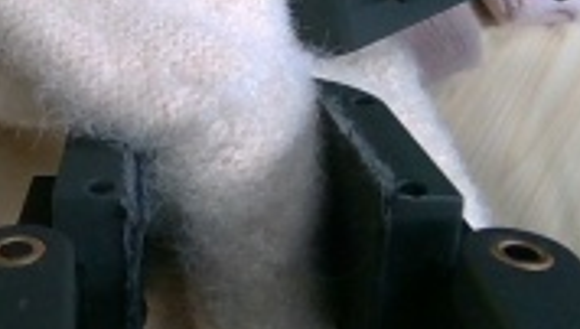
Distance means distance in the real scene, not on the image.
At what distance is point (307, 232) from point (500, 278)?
0.026 m

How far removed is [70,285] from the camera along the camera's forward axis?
0.063 meters

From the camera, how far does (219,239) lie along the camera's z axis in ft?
0.282

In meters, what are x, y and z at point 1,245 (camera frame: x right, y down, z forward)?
(-0.028, 0.008, 0.067)

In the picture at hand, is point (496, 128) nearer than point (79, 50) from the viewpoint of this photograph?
No

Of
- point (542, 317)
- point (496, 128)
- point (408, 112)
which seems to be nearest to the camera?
point (542, 317)

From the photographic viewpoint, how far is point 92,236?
72 mm

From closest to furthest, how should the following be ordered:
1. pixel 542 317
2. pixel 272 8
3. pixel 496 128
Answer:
pixel 542 317 < pixel 272 8 < pixel 496 128

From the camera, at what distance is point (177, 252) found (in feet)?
0.287

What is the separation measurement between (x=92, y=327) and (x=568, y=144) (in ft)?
0.967

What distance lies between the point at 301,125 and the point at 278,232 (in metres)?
0.013

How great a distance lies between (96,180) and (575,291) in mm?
47

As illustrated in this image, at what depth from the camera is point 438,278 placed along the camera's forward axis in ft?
0.258

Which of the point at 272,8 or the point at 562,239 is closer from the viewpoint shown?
the point at 272,8

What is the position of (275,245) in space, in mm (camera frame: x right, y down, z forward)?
(-2, 10, 88)

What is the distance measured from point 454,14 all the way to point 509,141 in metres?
0.065

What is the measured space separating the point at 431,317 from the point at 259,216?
2.2 centimetres

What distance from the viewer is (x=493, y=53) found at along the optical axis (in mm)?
310

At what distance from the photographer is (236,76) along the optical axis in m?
0.081

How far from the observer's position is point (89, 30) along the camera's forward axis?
77 millimetres

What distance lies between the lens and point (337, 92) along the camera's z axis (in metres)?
0.106

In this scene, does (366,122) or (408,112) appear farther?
(408,112)

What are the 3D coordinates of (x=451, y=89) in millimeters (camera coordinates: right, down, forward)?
(59, -29, 279)
